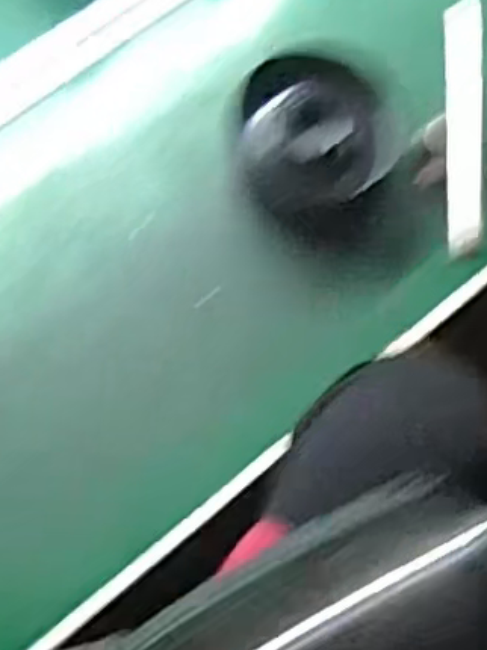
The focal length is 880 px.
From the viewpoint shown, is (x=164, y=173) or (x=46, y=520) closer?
(x=164, y=173)

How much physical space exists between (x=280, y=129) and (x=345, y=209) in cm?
7.6

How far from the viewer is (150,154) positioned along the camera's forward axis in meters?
0.690

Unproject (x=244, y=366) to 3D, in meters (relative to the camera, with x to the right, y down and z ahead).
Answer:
(0.001, 0.032, 0.678)

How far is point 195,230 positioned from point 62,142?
6.90 inches

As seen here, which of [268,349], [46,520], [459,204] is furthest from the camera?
[46,520]

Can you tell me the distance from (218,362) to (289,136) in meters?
0.180

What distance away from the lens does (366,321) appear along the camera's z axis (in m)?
0.661

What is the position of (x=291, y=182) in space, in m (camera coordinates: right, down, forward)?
(0.035, -0.104, 0.636)

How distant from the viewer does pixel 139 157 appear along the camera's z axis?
692 millimetres

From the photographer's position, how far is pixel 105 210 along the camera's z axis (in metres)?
0.674

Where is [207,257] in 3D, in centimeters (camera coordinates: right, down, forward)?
(-2.7, -5.1, 66.0)

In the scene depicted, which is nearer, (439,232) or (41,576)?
(439,232)

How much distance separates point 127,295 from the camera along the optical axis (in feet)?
2.193

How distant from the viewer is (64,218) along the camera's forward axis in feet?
2.200

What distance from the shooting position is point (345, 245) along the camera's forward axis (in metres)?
0.651

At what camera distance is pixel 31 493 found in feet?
3.070

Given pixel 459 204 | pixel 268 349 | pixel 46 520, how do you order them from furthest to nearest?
pixel 46 520, pixel 268 349, pixel 459 204

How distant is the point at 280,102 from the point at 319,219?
3.56 inches

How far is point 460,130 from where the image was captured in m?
0.619

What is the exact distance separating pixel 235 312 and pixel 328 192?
0.114m

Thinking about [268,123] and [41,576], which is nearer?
[268,123]

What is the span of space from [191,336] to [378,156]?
0.195 metres
